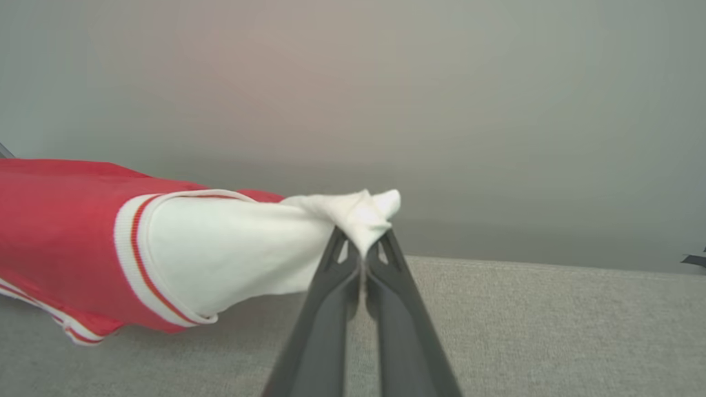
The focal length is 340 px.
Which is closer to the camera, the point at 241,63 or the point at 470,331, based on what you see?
the point at 470,331

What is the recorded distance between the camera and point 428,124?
1.188ft

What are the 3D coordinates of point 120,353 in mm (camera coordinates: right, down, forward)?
(-155, 104, 223)

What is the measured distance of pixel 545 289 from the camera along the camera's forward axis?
0.252 metres

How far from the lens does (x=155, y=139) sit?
0.436 metres

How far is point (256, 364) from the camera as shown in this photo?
21.7 centimetres

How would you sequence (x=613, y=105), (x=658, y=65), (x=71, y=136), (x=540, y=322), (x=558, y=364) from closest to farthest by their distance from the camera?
1. (x=558, y=364)
2. (x=540, y=322)
3. (x=658, y=65)
4. (x=613, y=105)
5. (x=71, y=136)

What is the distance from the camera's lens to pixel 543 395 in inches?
7.82

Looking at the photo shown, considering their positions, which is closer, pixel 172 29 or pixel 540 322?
pixel 540 322

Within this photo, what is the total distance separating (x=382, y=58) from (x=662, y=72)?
9.81 inches

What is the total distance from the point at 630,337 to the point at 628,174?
0.236 metres

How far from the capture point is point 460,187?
1.398 feet

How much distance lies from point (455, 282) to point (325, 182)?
238 mm

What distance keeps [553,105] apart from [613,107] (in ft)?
0.189

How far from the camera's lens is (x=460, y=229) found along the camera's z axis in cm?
48.1

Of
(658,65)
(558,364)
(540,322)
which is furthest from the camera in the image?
(658,65)

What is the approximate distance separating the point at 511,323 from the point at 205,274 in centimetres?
20.1

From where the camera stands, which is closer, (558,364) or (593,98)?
(558,364)

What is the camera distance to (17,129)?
45.8 cm

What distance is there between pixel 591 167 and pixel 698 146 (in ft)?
0.331

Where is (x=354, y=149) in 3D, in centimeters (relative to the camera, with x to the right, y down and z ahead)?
(0.2, -5.9, 40.3)

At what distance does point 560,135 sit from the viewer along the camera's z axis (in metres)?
0.352

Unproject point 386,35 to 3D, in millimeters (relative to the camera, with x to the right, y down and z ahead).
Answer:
(30, -146, 297)
